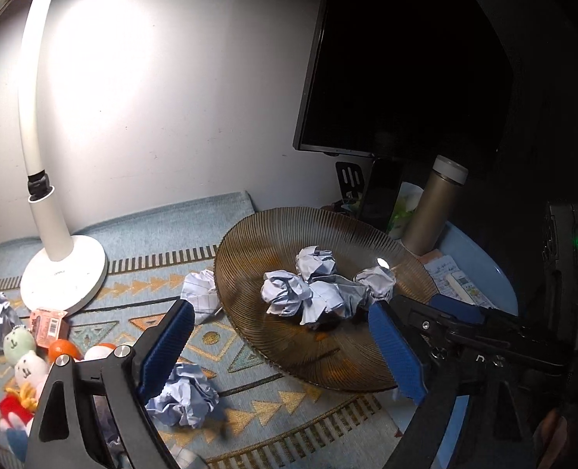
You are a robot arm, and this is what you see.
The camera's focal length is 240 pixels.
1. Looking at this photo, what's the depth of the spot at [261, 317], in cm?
Around 25.0 centimetres.
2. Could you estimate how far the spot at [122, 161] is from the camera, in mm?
Around 280 millimetres.
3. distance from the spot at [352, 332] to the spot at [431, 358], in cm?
Around 21.8 centimetres.
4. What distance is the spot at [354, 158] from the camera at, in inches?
Around 18.4 inches.
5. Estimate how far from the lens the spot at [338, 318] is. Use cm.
Around 25.9 centimetres.
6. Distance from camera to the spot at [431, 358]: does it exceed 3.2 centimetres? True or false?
True.
